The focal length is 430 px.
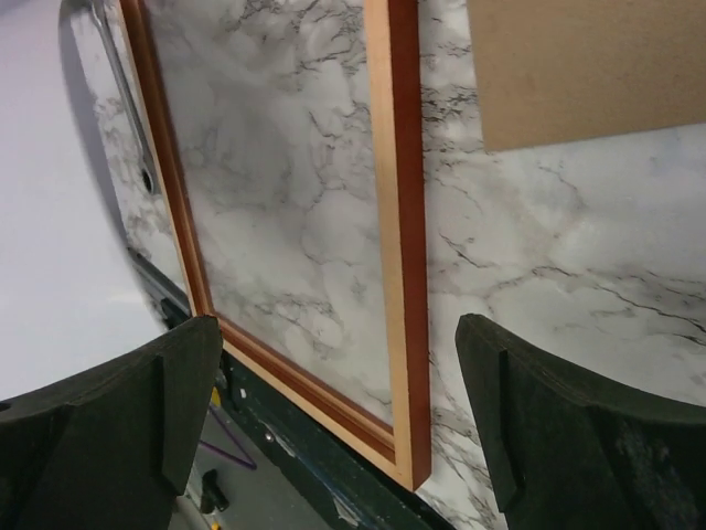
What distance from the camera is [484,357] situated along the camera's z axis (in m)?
0.121

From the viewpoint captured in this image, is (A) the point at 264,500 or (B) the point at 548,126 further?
(A) the point at 264,500

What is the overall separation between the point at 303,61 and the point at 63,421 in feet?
0.754

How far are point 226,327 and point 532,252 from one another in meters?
0.368

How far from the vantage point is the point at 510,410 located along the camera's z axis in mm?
102

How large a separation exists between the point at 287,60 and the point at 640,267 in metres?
0.217

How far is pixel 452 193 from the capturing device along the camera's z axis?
0.656 feet

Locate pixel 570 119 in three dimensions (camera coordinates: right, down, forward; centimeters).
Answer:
(7.6, -5.2, 15.2)

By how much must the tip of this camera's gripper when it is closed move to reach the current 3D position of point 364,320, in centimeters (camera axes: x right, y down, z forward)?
(1.2, 1.5, 13.4)

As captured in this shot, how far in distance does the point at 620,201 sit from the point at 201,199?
368 millimetres

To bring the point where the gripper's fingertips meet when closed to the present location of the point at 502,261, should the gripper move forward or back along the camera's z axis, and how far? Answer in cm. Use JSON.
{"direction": "forward", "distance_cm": 4.2}

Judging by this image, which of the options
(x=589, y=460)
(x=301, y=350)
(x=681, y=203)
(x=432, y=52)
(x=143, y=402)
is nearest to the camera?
(x=589, y=460)

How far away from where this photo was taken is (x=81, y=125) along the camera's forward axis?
26.04 inches

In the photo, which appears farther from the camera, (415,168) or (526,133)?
(415,168)

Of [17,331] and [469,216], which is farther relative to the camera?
[17,331]

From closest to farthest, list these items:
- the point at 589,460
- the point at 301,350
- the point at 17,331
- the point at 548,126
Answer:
the point at 589,460 → the point at 548,126 → the point at 301,350 → the point at 17,331

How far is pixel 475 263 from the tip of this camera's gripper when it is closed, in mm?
85

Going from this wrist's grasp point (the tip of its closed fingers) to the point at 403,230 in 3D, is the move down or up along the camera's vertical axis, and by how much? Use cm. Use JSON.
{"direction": "up", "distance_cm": 3.7}

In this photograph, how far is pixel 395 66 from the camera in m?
0.181

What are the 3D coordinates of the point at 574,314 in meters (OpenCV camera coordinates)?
(0.088, 0.019, 0.174)

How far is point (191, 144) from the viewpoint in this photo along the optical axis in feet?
1.310

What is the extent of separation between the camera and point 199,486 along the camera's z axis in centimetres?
89.3

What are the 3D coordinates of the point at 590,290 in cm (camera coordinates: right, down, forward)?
(9.1, 0.9, 16.6)

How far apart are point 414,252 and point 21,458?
17.7 centimetres

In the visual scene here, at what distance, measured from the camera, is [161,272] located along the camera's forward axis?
616mm

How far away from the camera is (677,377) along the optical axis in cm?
15.2

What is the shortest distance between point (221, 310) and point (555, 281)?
0.381 m
